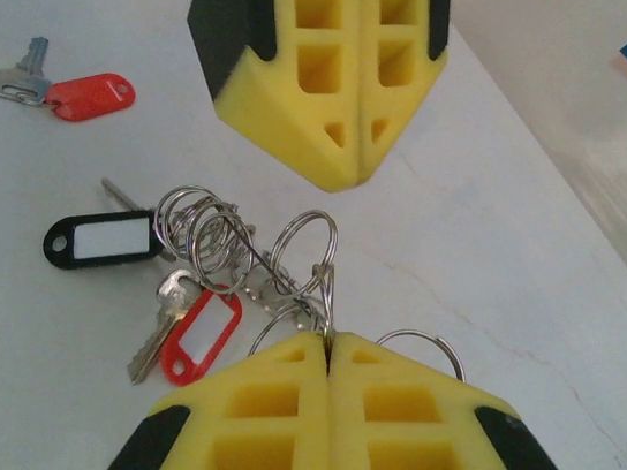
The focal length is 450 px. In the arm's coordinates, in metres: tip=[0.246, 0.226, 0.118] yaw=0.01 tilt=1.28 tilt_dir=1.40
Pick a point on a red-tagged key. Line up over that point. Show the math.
Red-tagged key: at (201, 335)
Spot straight below the gripper: (168, 462)
Error right in the image ≈ 0.001 m
Error up in the image ≈ 0.048 m
Image right, in the arm's axes = (cos(yaw), sin(yaw)) = (cos(0.01), sin(0.01)) = (1.000, 0.010)
Image up, in the arm's axes = (-sin(yaw), cos(yaw)) = (-0.010, 1.000)
Move = error right * image right + error up * image up = 0.001 * (1.000, 0.010) + 0.048 * (-0.010, 1.000) = (0.001, 0.048) m
Target = tip + move = (0.246, 0.226) + (0.001, 0.048) = (0.247, 0.274) m
Length of the move = sqrt(0.001^2 + 0.048^2) = 0.048 m
Lined up before the move (within 0.02 m)? 0.048 >= 0.02, so no
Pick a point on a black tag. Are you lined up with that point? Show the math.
Black tag: at (100, 241)
Spot straight below the gripper: (168, 462)
Error right in the image ≈ -0.050 m
Error up in the image ≈ 0.070 m
Image right, in the arm's axes = (cos(yaw), sin(yaw)) = (cos(0.01), sin(0.01)) = (1.000, 0.010)
Image up, in the arm's axes = (-sin(yaw), cos(yaw)) = (-0.010, 1.000)
Move = error right * image right + error up * image up = -0.050 * (1.000, 0.010) + 0.070 * (-0.010, 1.000) = (-0.051, 0.070) m
Target = tip + move = (0.246, 0.226) + (-0.051, 0.070) = (0.195, 0.296) m
Length of the move = sqrt((-0.051)^2 + 0.070^2) = 0.087 m
Lined up (within 0.02 m)? 0.087 >= 0.02, so no
